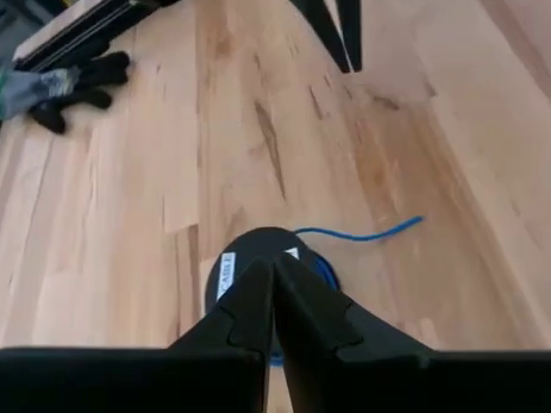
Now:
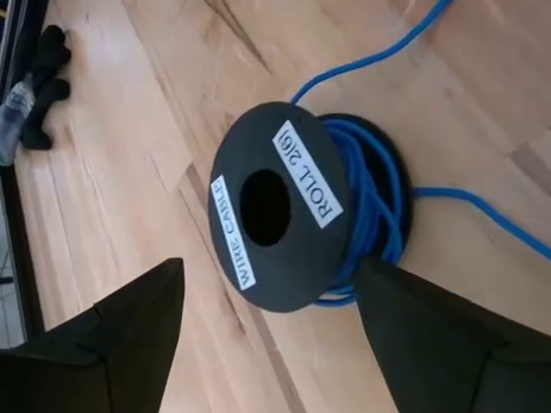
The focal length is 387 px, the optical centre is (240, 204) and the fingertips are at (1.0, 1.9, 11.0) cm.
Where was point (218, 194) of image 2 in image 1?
[226, 262]
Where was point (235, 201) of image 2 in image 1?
[237, 274]
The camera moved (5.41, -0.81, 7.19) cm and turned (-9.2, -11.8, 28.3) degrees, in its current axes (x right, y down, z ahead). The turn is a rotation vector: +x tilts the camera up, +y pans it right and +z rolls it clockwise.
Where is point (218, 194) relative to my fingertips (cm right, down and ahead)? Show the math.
Same point in image 1: (226, 262)
Lens distortion: small
With the camera's turn undone = (226, 262) rotated by (9.2, 11.8, -28.3) degrees = (317, 182)
Disparity in x = 317 - 218 = 99 px
Pixels from centre = 317 - 240 = 77 px
Depth = (focal length * move right - pixels from centre * move ahead) / disparity = (387 * 5.41 - 77 * 7.19) / 99 = (2093.67 - 553.63) / 99 = 1540.04 / 99 = 15.6 cm
Right of the camera = (x - centre x) * depth / focal length = (218 - 240) * 15.6 / 387 = -0.9 cm
Down from the camera = (y - centre y) * depth / focal length = (194 - 204) * 15.6 / 387 = -0.4 cm
Offset = (right, down, depth) - fingertips = (-0.9, -0.4, 15.6) - (1.0, 1.9, 11.0) = (-1.9, -2.3, 4.6) cm
Is that point where the fingertips would close? no
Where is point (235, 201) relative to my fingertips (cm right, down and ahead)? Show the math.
Same point in image 1: (237, 274)
Lens distortion: small
With the camera's turn undone = (237, 274) rotated by (9.2, 11.8, -28.3) degrees = (333, 188)
Disparity in x = 333 - 235 = 98 px
Pixels from centre = 333 - 240 = 93 px
Depth = (focal length * move right - pixels from centre * move ahead) / disparity = (387 * 5.41 - 93 * 7.19) / 98 = (2093.67 - 668.67) / 98 = 1425 / 98 = 14.5 cm
Right of the camera = (x - centre x) * depth / focal length = (235 - 240) * 14.5 / 387 = -0.2 cm
Down from the camera = (y - centre y) * depth / focal length = (201 - 204) * 14.5 / 387 = -0.1 cm
Offset = (right, down, depth) - fingertips = (-0.2, -0.1, 14.5) - (1.0, 1.9, 11.0) = (-1.2, -2.0, 3.5) cm
Is that point where the fingertips would close? no
